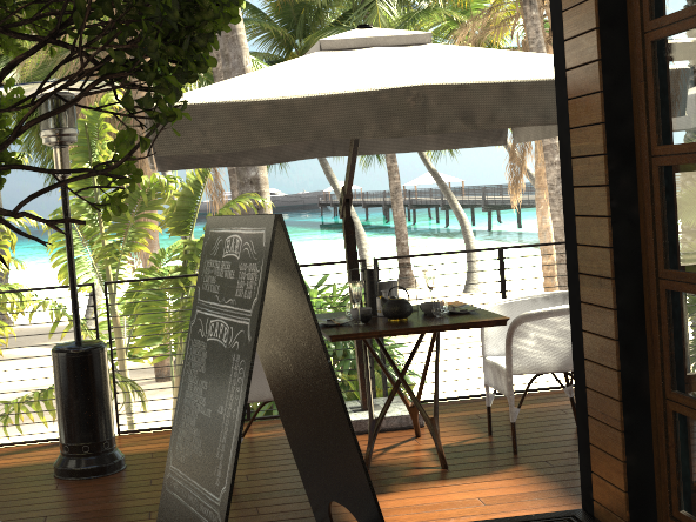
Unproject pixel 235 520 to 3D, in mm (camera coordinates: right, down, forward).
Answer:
(-512, 1179, 4723)

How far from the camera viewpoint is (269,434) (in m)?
6.36

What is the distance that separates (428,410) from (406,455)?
109 centimetres

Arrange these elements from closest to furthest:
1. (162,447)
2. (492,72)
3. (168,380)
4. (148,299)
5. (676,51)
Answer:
(676,51) < (492,72) < (162,447) < (148,299) < (168,380)

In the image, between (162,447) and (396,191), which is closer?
(162,447)

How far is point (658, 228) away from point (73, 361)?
10.4 ft

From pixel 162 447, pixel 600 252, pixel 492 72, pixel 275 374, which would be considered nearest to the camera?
pixel 600 252

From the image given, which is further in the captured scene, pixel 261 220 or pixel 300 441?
pixel 300 441

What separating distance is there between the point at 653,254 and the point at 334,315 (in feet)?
7.64

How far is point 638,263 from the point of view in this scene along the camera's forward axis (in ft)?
13.2

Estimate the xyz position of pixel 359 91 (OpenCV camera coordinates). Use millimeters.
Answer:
(45, -721, 4434)

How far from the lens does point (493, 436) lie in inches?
235

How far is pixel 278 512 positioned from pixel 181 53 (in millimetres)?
3816

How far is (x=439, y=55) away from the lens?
16.8 ft

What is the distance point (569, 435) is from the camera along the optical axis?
5879mm

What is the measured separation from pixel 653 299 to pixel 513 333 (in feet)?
5.07

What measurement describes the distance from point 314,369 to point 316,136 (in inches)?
41.2

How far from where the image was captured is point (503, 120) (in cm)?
454

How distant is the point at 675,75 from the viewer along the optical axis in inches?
146

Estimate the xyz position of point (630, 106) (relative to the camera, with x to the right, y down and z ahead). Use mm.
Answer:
(1057, -581, 3994)

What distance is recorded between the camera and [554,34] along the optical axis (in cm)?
435

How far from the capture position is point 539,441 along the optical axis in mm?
5791
